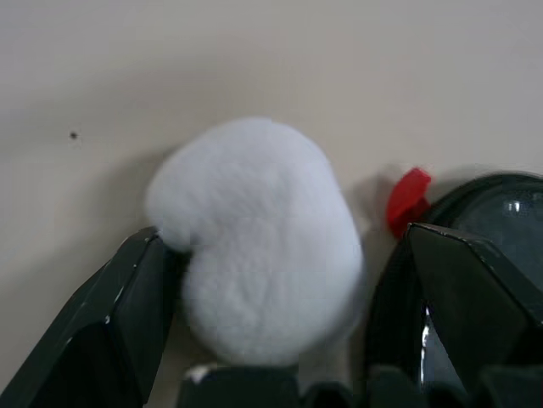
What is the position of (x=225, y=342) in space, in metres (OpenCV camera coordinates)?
(-0.010, 0.031, 0.075)

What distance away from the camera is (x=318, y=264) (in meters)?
0.08

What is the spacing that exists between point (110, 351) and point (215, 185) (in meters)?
0.04

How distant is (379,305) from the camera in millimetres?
105

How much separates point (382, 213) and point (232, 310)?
72 mm

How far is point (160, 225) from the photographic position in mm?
82

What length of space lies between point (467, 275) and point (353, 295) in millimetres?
26

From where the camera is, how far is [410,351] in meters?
0.10

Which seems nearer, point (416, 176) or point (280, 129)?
point (280, 129)

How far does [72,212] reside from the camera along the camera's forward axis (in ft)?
0.33

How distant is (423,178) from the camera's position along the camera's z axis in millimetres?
130

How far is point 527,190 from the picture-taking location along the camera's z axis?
0.446ft

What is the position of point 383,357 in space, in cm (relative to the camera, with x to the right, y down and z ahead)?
(3.3, 4.4, 9.8)

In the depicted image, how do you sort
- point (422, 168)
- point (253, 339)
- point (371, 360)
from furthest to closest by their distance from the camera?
point (422, 168) > point (371, 360) > point (253, 339)

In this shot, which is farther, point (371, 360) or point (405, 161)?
point (405, 161)

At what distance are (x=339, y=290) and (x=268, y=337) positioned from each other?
20 millimetres

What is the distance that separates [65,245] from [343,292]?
78 mm

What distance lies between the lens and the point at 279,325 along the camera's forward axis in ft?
0.25

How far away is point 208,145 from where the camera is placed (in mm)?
87

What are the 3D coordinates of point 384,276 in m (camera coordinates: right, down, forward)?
(0.038, 0.023, 0.111)

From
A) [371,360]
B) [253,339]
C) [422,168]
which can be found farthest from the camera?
[422,168]

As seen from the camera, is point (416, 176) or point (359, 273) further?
point (416, 176)
